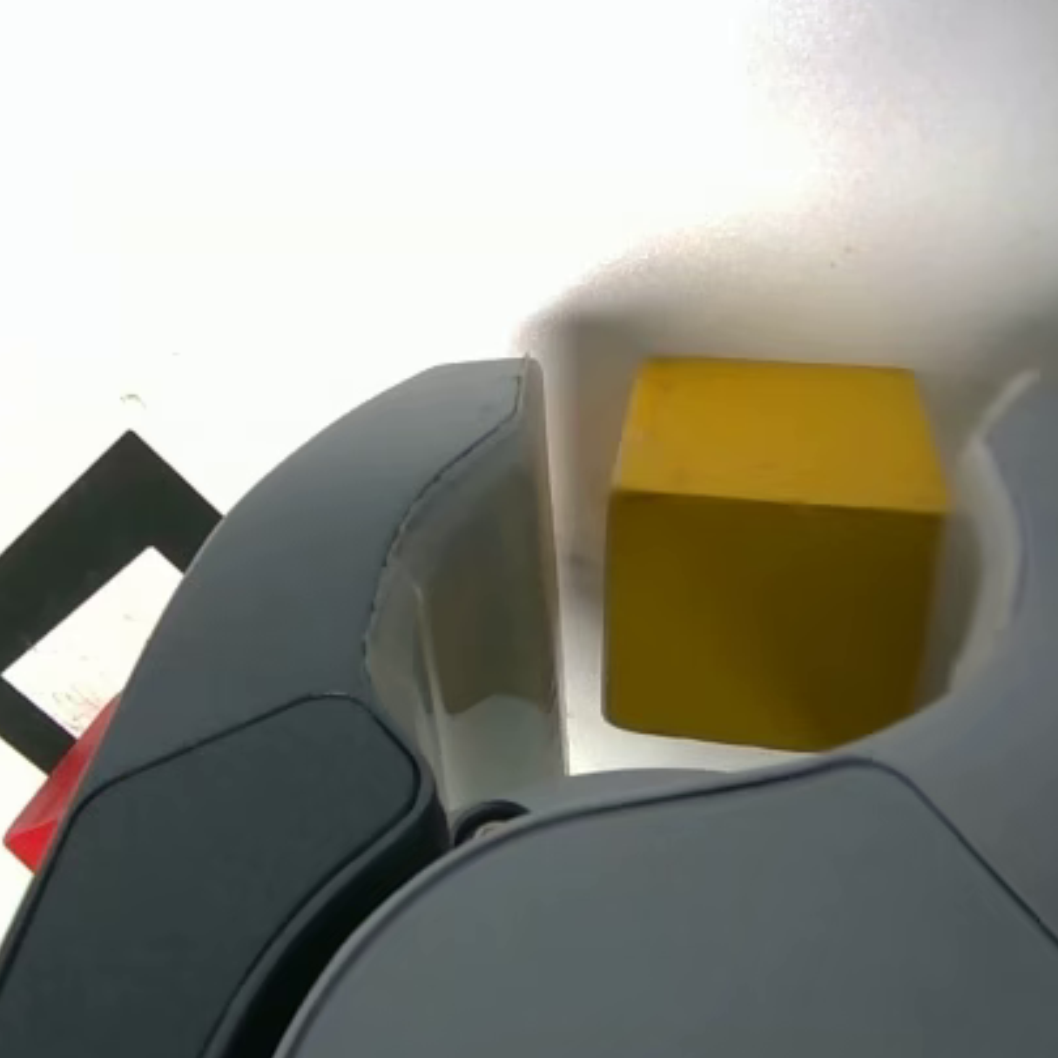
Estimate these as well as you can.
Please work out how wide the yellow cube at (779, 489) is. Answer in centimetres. 3.7 centimetres.
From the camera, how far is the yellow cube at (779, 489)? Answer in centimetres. 11.9 centimetres.
